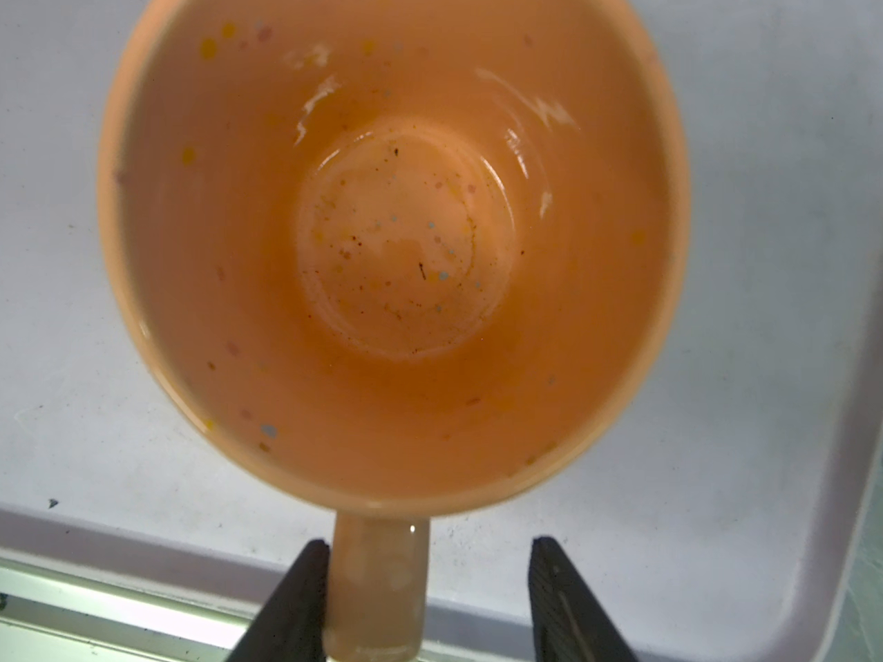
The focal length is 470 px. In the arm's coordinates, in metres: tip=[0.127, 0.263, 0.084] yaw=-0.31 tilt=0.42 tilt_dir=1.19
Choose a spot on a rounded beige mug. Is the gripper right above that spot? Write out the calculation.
Rounded beige mug: at (394, 148)
Going straight down, the gripper lands at: (436, 564)
Gap right in the picture ≈ -0.012 m
Gap up in the picture ≈ 0.090 m
Picture right, in the arm's axes = (cos(yaw), sin(yaw)) = (cos(-0.31), sin(-0.31)) = (0.952, -0.305)
Picture up, in the arm's axes = (-sin(yaw), cos(yaw)) = (0.305, 0.952)
Move = gap right × picture right + gap up × picture up = -0.012 × (0.952, -0.305) + 0.090 × (0.305, 0.952) = (0.016, 0.089) m
New position = tip + move = (0.127, 0.263) + (0.016, 0.089) = (0.143, 0.352) m
Length of the move = √(0.016² + 0.089²) = 0.090 m
Lined up (within 0.02 m)? 0.090 ≥ 0.02, so no
